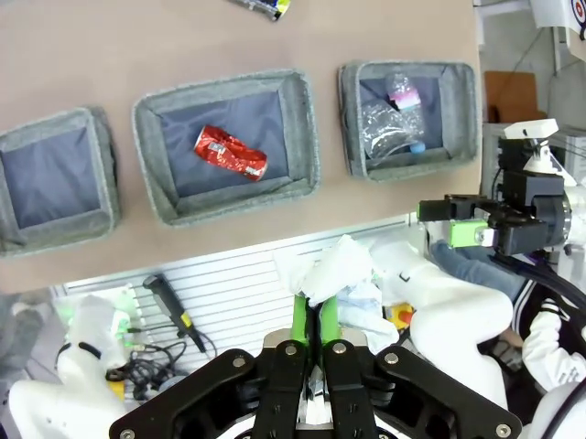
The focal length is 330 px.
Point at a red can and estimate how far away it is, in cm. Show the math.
Position in the image: (218, 148)
Opposite edges: (199, 137), (263, 173)
Apparent size = √((263 − 199)² + (173 − 137)²) = 73 px
True size ≈ 12.4 cm
Distance = focal length × true size ÷ apparent size = 330 × 12.4 ÷ 73 = 56.1 cm
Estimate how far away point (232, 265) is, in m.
0.802
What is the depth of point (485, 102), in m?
1.656
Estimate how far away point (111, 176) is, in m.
0.497
